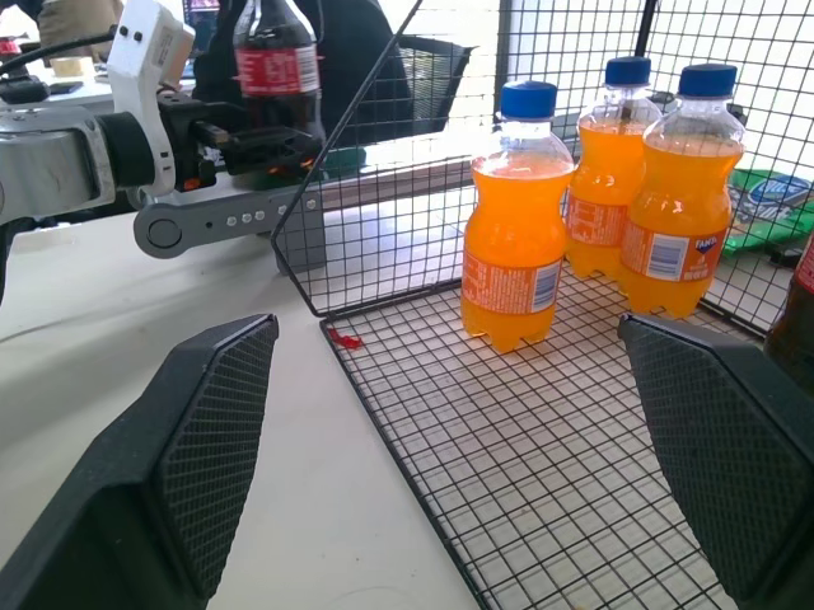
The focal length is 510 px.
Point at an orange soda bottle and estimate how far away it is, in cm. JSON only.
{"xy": [606, 183], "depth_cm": 36.4}
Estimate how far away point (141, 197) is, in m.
0.38
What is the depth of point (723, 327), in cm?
34.9
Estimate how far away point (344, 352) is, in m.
0.34
